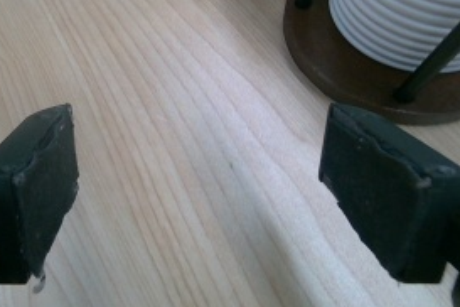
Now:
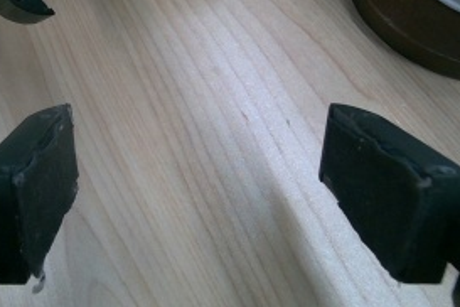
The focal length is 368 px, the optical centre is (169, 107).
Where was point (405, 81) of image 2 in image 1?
hidden
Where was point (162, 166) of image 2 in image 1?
[118, 210]
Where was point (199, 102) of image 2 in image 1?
[152, 149]
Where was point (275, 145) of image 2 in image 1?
[219, 188]
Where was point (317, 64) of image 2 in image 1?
[258, 111]
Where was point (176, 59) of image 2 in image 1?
[131, 110]
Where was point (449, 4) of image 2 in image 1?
[367, 54]
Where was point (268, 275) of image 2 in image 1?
out of view
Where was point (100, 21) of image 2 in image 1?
[64, 75]
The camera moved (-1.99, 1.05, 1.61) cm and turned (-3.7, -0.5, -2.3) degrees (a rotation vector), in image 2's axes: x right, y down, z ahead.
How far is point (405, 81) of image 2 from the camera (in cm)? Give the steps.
Match in image 1: hidden, so can't triangulate
Depth by eye ≈ 14.9 cm
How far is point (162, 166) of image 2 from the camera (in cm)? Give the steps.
Match in image 1: (118, 210)
Lens distortion: small
Without the rotation = (118, 210) rotated by (3.7, 0.5, 2.3) degrees = (118, 183)
Shift in x = 118 - 162 = -44 px
Pixels from centre = 118 - 169 = -51 px
Depth = (focal length · move right - pixels from centre · move ahead) / shift = (368 · (-1.99) - (-51) · 1.61) / (-44) = (-732.32 - (-82.11)) / (-44) = -650.21 / (-44) = 14.8 cm
